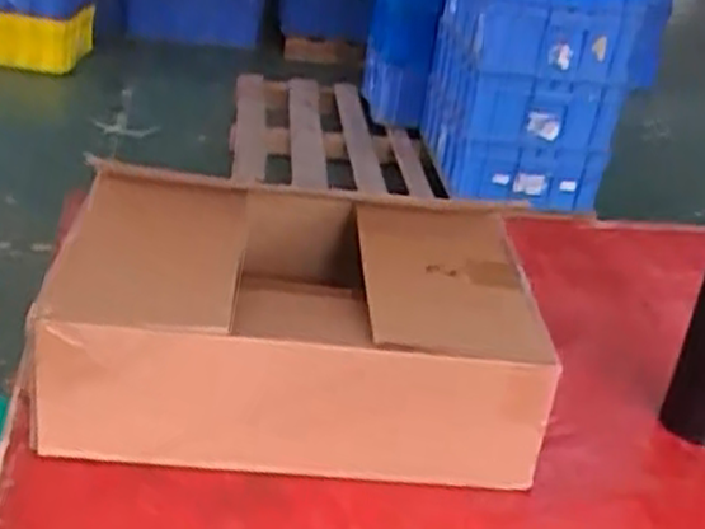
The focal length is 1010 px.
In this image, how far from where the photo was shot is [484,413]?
67.2cm

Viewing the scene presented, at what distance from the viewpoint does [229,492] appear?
2.173 ft

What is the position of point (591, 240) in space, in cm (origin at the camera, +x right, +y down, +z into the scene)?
(26.0, -2.6, 110.4)

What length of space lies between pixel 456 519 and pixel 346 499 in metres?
0.074

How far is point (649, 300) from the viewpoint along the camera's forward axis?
3.407ft

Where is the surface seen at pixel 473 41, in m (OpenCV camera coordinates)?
(0.306, -0.565, 2.554)

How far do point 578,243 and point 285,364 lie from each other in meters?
0.548

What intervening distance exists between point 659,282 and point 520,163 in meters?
1.739

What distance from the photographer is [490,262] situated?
76.1cm

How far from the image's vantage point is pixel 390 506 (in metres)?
0.668

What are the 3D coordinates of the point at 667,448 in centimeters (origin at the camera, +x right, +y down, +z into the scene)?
(24.0, 14.0, 77.4)

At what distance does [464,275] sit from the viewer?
746 mm

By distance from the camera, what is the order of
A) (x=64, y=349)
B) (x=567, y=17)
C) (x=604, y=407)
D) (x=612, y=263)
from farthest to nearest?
(x=567, y=17), (x=612, y=263), (x=604, y=407), (x=64, y=349)

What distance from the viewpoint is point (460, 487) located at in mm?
695

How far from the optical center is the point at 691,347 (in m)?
0.802

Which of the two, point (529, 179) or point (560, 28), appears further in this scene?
point (529, 179)

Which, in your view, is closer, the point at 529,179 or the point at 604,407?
the point at 604,407

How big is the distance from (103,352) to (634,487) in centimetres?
38.5

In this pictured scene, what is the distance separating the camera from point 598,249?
1082 mm

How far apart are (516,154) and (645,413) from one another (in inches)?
77.45

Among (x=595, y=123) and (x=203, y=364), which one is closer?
(x=203, y=364)

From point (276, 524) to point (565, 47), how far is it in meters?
2.008

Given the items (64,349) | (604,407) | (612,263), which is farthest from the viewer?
(612,263)
